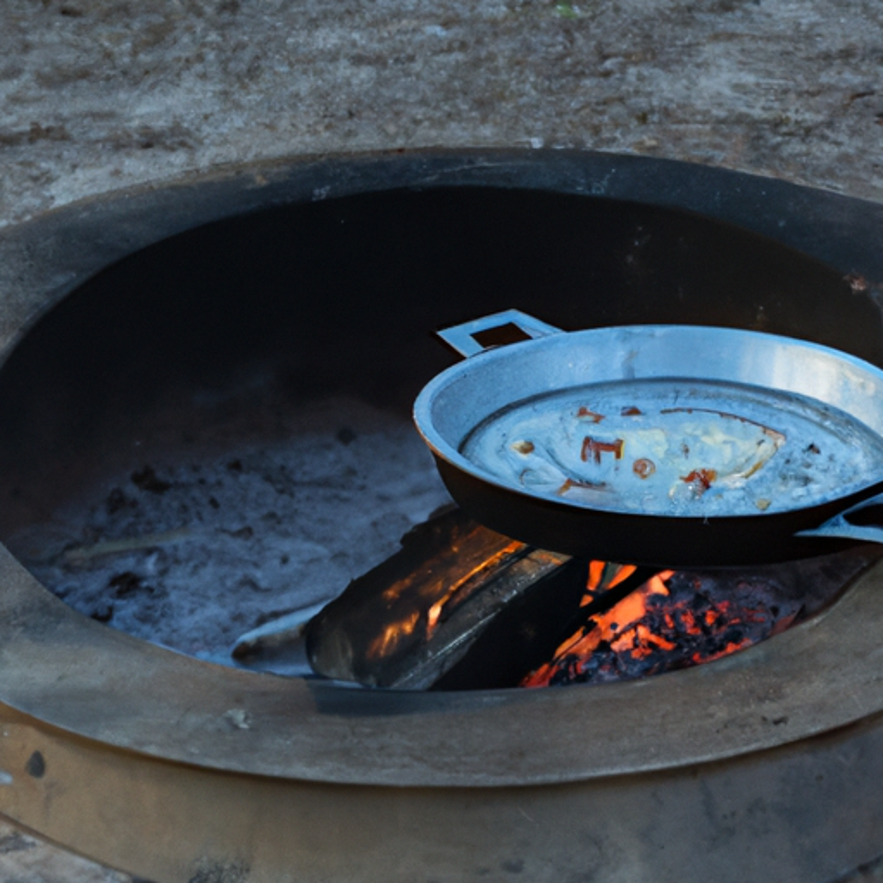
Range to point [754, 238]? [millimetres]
1193
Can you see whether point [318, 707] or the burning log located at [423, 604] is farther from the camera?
burning log located at [423, 604]
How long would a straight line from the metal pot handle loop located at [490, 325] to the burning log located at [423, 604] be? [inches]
7.3
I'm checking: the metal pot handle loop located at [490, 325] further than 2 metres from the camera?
No.
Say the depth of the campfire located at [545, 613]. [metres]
1.063
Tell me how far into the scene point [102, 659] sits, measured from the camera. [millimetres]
869
